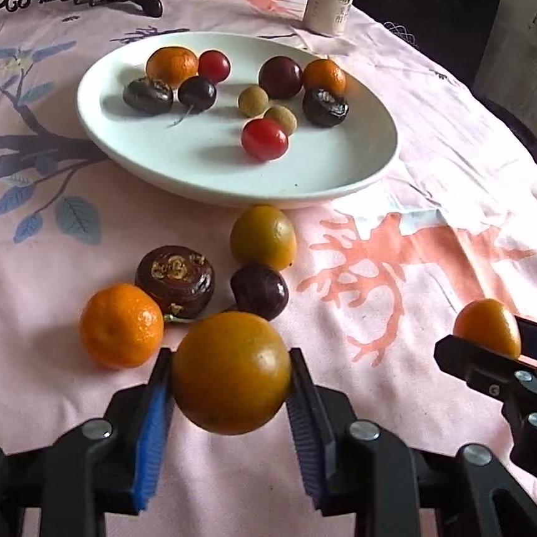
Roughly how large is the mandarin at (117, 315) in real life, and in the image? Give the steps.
Actual size ≈ 3.8 cm
Opposite edges: (107, 287), (136, 367)
Apparent size = sqrt((136 - 107)^2 + (367 - 287)^2) = 85 px
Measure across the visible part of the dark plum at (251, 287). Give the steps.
Actual size ≈ 3.0 cm
Opposite edges: (230, 280), (288, 300)
Apparent size = sqrt((288 - 230)^2 + (300 - 280)^2) = 61 px
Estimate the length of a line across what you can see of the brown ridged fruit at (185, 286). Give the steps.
Actual size ≈ 4.0 cm
Opposite edges: (150, 251), (206, 307)
Apparent size = sqrt((206 - 150)^2 + (307 - 251)^2) = 79 px
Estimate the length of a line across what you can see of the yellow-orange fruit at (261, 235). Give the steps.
Actual size ≈ 3.6 cm
Opposite edges: (232, 231), (297, 242)
Apparent size = sqrt((297 - 232)^2 + (242 - 231)^2) = 66 px
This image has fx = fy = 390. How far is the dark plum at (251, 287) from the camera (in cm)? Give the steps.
Distance from the camera = focal length * actual size / apparent size = 390 * 3.0 / 61 = 19.2 cm
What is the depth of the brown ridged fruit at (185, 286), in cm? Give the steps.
Distance from the camera = focal length * actual size / apparent size = 390 * 4.0 / 79 = 19.7 cm
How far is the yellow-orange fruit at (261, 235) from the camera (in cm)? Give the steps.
Distance from the camera = focal length * actual size / apparent size = 390 * 3.6 / 66 = 21.3 cm
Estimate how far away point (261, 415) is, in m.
0.106
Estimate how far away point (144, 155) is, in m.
0.254
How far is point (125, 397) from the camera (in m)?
0.095
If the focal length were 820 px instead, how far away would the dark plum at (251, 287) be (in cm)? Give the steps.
Distance from the camera = focal length * actual size / apparent size = 820 * 3.0 / 61 = 40.3 cm
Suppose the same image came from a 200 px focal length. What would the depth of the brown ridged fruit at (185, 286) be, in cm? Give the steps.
Distance from the camera = focal length * actual size / apparent size = 200 * 4.0 / 79 = 10.1 cm
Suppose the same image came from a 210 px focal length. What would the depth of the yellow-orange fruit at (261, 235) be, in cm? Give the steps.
Distance from the camera = focal length * actual size / apparent size = 210 * 3.6 / 66 = 11.5 cm
